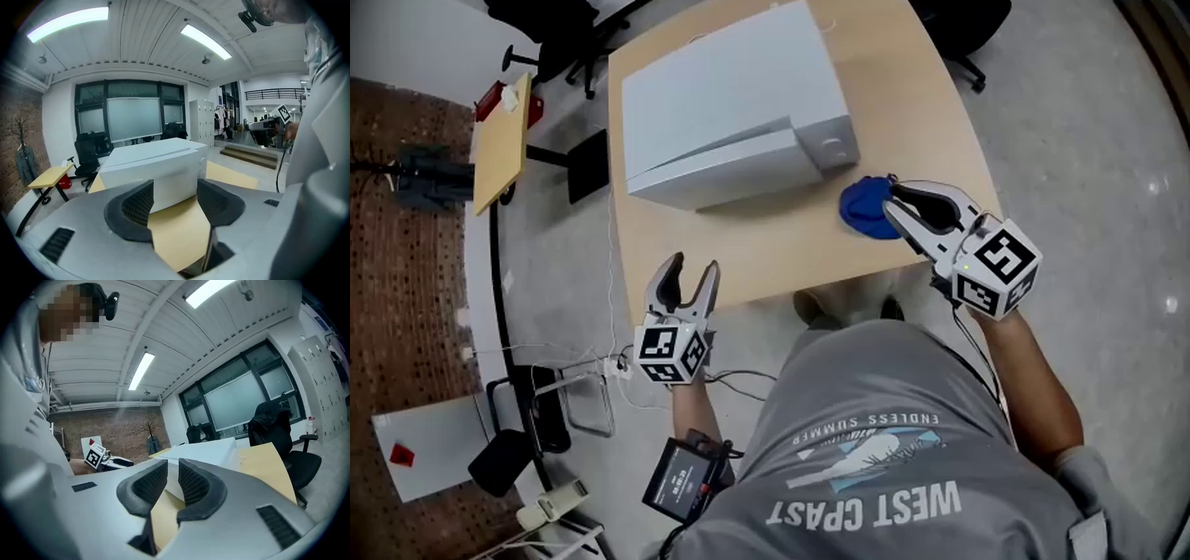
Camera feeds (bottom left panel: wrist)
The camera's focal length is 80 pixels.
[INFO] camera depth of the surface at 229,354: 167.0 cm
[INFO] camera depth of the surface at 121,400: 304.0 cm
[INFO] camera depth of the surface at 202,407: 284.3 cm
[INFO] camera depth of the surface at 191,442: 261.2 cm
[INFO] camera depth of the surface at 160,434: 363.4 cm
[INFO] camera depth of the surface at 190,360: 210.8 cm
